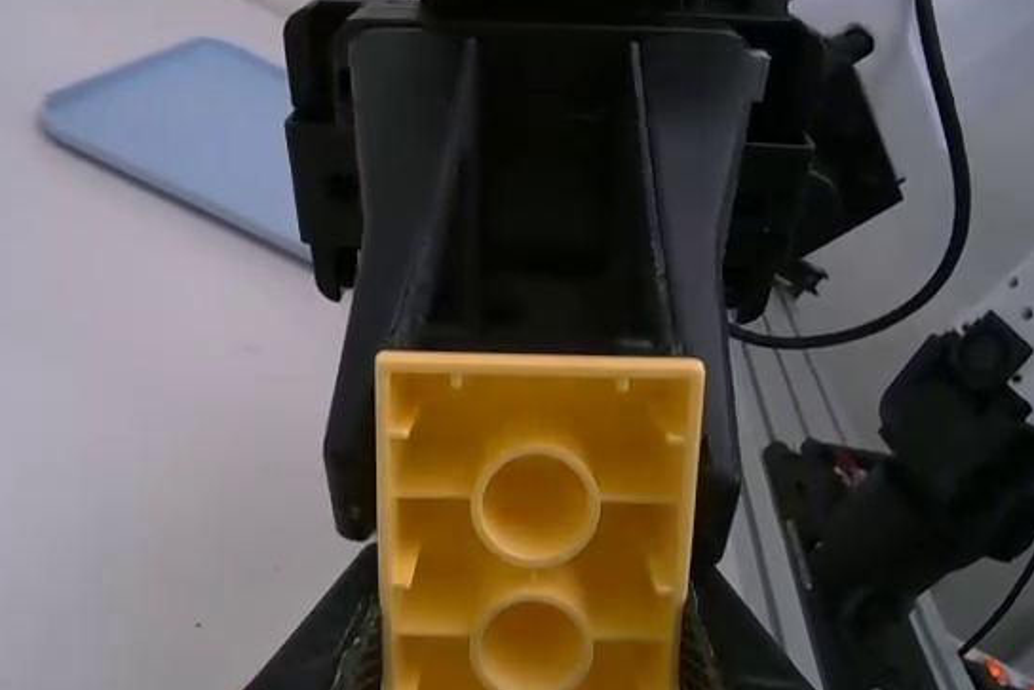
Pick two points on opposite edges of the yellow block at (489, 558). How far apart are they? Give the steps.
Actual span ≈ 3.1 cm
Edges: (379, 558), (689, 558)
Apparent span = 689 − 379 = 310 px
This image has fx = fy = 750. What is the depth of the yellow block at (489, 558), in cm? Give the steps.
Distance from the camera = focal length × actual span ÷ apparent span = 750 × 3.1 ÷ 310 = 7.5 cm
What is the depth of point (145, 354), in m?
0.376
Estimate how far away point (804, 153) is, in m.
0.149
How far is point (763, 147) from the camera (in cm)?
14.9
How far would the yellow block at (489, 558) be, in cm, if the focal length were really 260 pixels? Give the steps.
Distance from the camera = focal length × actual span ÷ apparent span = 260 × 3.1 ÷ 310 = 2.6 cm
